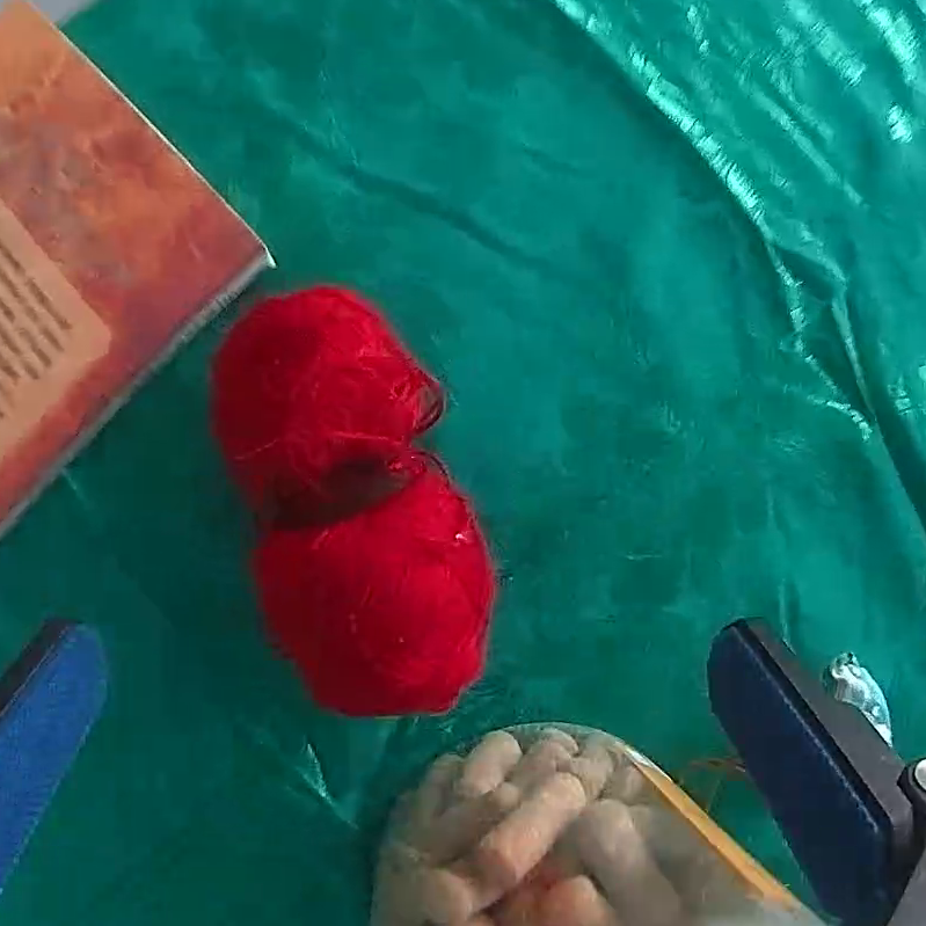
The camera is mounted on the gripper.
Because of the book, which side of the frame is the risky lane, right or left?
Left.
Suppose the red yarn ball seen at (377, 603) stays put and the book gets nudged toward it. Seen from the camera, does the book slide right or left?
Right.
